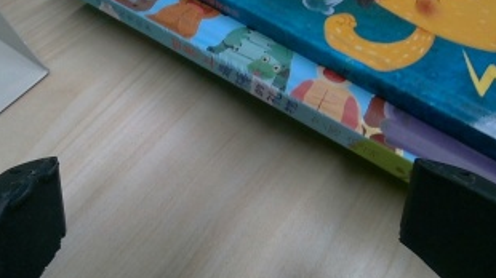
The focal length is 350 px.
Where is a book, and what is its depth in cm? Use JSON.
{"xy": [325, 101], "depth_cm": 12.5}
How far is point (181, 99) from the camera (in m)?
0.17
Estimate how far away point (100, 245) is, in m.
0.13
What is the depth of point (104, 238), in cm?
13.5
